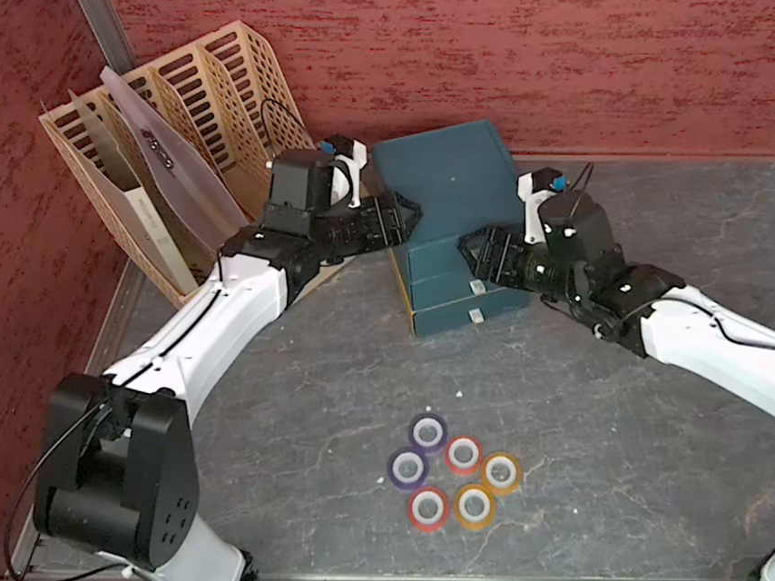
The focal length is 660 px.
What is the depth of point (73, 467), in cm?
45.2
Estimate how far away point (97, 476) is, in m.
0.468
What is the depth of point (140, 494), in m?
0.443
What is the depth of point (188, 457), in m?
0.472
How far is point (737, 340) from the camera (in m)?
0.545
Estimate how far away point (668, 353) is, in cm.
60.0
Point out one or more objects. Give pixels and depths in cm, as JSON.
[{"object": "white beige paper folder", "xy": [127, 180], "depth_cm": 78.6}]
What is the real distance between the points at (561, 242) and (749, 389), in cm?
20.8
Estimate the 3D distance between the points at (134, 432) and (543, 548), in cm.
55.8
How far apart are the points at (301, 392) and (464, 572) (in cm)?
32.5
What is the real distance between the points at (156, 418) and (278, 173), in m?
0.292
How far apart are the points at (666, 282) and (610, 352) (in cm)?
38.3
